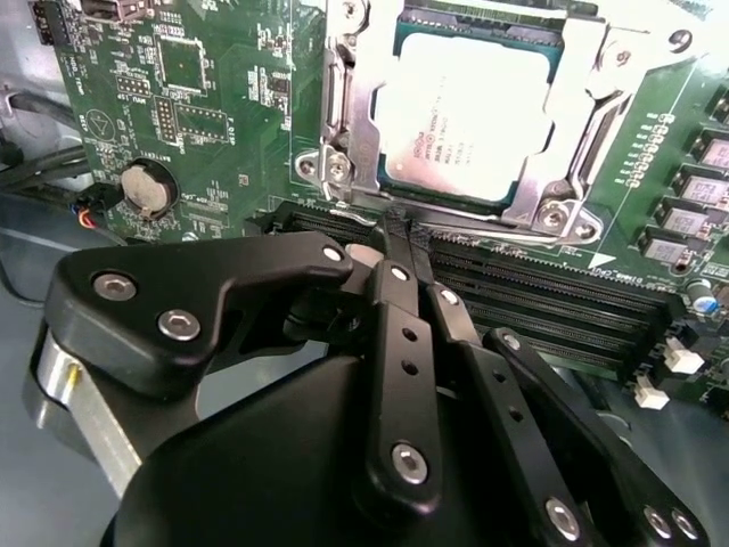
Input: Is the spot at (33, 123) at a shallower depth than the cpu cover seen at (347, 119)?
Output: no
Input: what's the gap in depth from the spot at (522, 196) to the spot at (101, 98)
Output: Depth difference is 2.8 centimetres.
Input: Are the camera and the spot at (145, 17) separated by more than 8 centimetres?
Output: yes
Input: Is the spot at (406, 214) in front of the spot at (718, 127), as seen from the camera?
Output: no
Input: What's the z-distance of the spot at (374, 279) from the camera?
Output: Maybe 11.3 centimetres.
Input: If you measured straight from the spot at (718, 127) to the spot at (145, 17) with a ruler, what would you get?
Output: approx 16.9 centimetres
